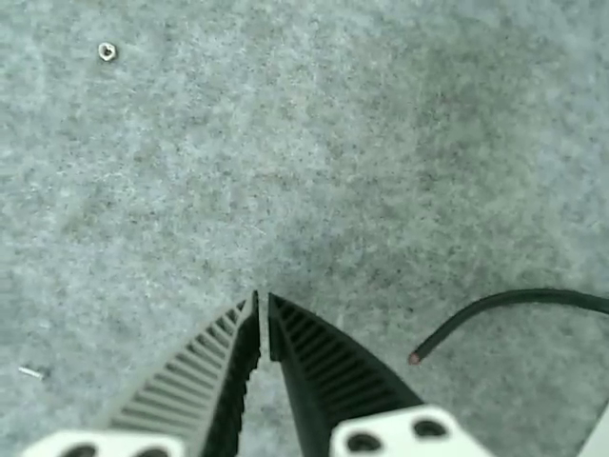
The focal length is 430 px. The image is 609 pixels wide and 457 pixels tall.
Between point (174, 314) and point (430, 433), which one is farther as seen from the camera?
point (174, 314)

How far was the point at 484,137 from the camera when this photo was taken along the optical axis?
15.5cm

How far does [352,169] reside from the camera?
0.489 ft

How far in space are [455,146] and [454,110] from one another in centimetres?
1.3

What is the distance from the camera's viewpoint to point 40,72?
13.9cm

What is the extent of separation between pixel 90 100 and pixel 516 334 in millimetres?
167

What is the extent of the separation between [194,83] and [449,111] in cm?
8.9

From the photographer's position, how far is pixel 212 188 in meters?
0.144

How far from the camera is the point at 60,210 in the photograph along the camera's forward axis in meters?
0.139

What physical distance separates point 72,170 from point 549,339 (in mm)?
175

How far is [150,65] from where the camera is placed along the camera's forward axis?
14.3cm

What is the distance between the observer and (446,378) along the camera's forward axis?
15.3cm

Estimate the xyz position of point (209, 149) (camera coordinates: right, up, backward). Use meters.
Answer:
(-0.031, 0.027, -0.144)

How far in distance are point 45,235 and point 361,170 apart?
0.348ft

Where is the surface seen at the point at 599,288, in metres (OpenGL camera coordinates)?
(0.109, -0.022, -0.159)

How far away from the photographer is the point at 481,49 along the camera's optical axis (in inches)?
6.08

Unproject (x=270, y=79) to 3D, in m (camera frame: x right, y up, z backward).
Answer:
(-0.011, 0.051, -0.146)

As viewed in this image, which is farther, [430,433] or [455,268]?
[455,268]

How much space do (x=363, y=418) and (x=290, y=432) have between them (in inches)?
3.04

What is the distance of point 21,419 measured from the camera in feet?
0.454
